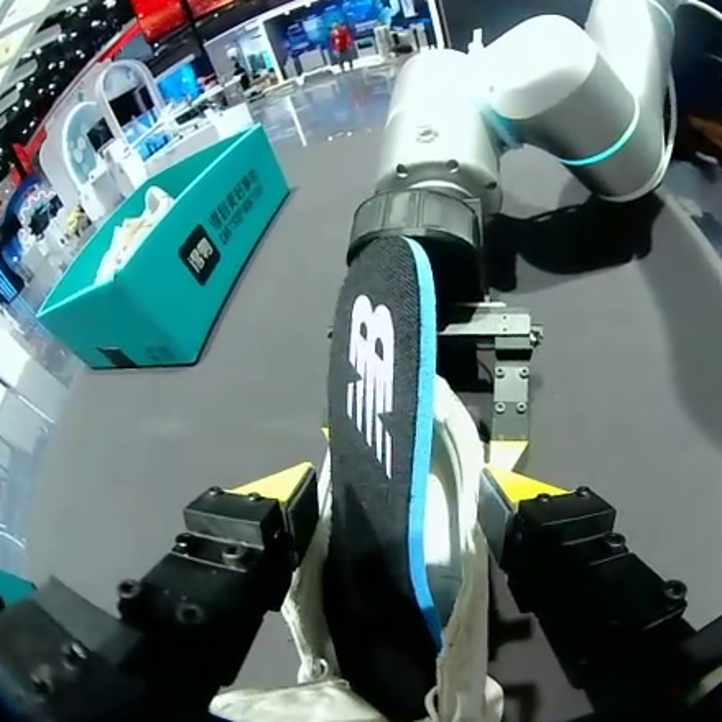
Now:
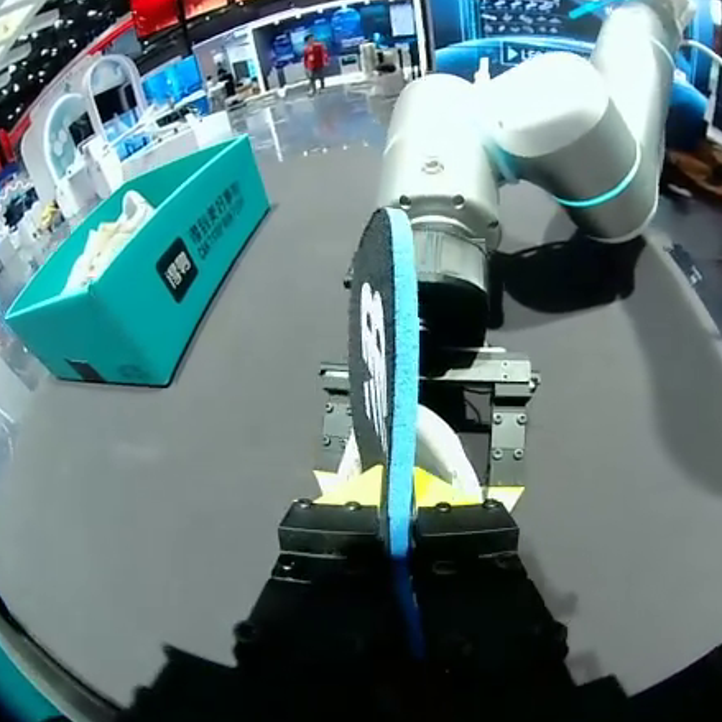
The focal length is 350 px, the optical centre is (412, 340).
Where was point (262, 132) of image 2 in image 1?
[283, 121]
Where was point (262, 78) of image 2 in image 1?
[278, 68]
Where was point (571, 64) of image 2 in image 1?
[558, 25]
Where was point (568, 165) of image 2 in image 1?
[562, 124]
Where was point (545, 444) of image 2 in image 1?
[553, 402]
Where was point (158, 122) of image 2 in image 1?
[177, 120]
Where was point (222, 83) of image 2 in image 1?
[238, 76]
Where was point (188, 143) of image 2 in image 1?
[209, 137]
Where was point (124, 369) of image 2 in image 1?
[152, 351]
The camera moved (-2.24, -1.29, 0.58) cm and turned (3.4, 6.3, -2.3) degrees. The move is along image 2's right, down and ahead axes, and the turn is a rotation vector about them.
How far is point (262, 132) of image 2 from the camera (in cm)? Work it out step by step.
Same point in image 1: (283, 121)
Lens distortion: too large to triangulate
Estimated depth ≈ 369.6 cm
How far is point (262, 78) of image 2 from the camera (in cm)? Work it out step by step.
Same point in image 1: (278, 68)
Lens distortion: too large to triangulate
Estimated depth ≈ 460.4 cm
